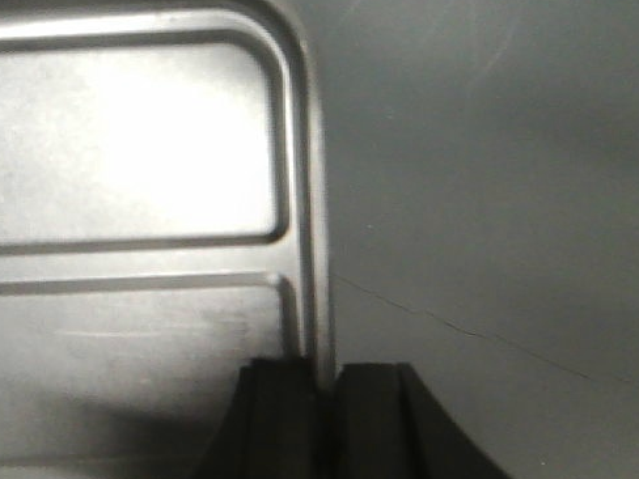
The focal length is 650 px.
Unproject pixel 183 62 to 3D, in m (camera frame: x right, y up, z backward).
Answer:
(-0.023, 0.031, -0.111)

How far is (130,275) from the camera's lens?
0.121 meters

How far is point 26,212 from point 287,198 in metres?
0.048

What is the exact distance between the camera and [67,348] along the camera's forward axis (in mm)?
133

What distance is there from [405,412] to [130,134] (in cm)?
6.7

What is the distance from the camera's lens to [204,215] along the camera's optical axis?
0.117 meters

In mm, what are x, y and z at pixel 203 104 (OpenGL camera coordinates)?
(-20, 24, -113)

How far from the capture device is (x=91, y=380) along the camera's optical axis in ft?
0.440

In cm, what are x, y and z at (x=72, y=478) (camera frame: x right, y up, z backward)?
(-5.2, -5.1, -13.8)

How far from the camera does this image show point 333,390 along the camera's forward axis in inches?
4.19

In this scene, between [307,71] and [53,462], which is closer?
[307,71]

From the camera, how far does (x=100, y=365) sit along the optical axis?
0.438ft

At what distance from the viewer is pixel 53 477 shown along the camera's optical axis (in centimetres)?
13.9

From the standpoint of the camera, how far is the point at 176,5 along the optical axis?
104 millimetres

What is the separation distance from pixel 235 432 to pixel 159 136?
54mm

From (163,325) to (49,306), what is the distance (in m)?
0.024

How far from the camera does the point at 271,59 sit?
0.110 metres

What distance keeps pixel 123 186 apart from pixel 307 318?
0.134 ft

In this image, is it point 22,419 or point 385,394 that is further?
point 22,419

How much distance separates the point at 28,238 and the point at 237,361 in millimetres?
45

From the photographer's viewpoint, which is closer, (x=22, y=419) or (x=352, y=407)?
(x=352, y=407)
